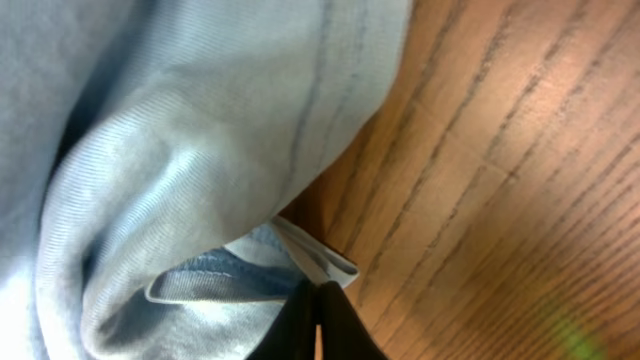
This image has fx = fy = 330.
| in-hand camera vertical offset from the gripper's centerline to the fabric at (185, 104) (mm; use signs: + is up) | 58 |
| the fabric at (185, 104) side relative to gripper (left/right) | left |
